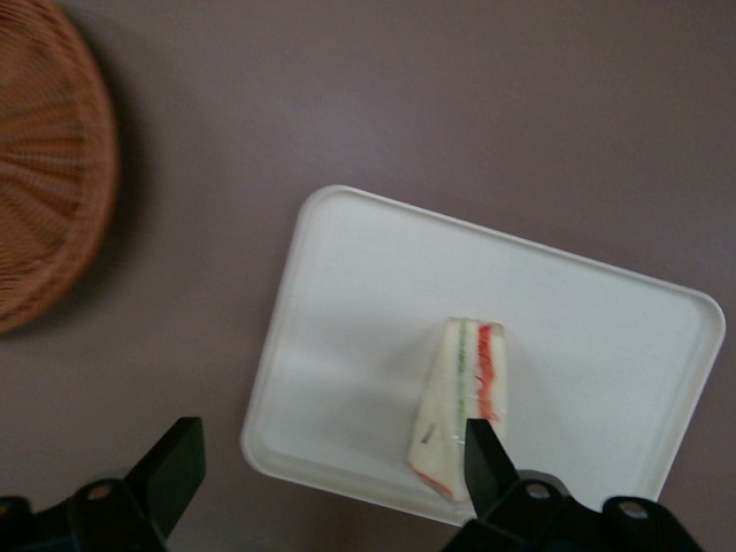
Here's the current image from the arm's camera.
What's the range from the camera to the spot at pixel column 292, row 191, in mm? approx. 377 mm
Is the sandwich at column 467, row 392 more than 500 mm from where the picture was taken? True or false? false
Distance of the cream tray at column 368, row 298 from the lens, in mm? approx. 387 mm
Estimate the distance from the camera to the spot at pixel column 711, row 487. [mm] approx. 409 mm
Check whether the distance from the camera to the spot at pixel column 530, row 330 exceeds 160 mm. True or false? true
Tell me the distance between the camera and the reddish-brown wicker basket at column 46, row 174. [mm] approx. 362 mm
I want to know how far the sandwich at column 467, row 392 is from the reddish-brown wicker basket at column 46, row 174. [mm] approx. 382 mm
